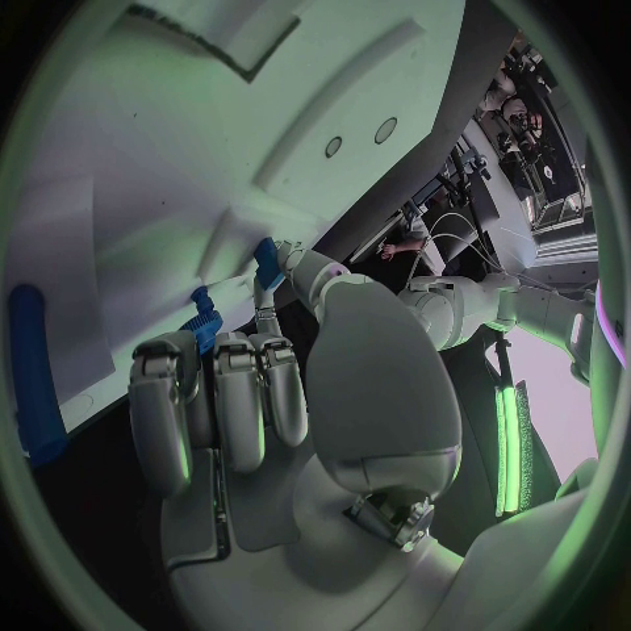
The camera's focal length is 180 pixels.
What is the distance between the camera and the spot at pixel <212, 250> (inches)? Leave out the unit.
3.8
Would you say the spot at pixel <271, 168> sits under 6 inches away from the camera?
yep
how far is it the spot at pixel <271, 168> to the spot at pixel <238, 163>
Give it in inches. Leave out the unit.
0.7
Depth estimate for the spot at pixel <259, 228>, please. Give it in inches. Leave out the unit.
4.4
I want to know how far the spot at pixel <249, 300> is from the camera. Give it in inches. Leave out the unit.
9.4
